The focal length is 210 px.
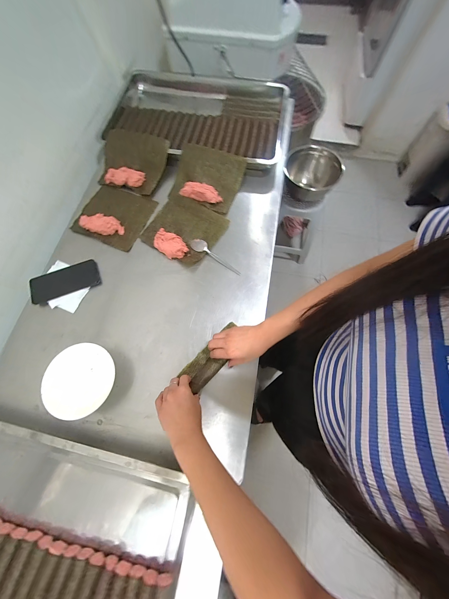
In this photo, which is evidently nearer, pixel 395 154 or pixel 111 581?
pixel 111 581

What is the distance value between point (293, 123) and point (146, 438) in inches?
52.85

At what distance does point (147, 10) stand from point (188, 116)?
279 millimetres

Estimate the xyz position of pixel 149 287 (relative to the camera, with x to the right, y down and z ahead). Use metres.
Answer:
(-0.194, -0.030, 0.540)

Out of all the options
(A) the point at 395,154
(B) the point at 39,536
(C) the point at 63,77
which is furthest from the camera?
(A) the point at 395,154

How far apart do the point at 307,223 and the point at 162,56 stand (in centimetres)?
116.4

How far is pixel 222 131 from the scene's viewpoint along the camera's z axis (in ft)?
2.30

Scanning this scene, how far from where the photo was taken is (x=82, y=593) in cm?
33.7

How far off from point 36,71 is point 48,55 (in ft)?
0.21

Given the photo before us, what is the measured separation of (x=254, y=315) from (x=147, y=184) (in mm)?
522

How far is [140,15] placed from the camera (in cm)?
64.5

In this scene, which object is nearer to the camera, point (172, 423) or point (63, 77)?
point (172, 423)

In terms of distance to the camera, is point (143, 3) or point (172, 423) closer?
point (172, 423)

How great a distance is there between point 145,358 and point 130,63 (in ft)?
3.73

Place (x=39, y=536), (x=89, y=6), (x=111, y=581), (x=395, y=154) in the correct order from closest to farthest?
1. (x=111, y=581)
2. (x=39, y=536)
3. (x=89, y=6)
4. (x=395, y=154)

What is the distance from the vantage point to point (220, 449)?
42.7 centimetres

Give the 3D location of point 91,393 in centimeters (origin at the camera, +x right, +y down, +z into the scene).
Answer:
(-28.0, 19.7, 43.7)

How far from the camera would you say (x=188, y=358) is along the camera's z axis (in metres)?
0.49

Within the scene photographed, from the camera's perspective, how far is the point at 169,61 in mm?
810

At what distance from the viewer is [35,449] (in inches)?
16.64

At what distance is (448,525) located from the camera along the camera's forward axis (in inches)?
4.35

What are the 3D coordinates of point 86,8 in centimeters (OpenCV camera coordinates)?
(-40.8, -86.2, 61.6)

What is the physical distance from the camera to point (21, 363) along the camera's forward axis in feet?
1.66
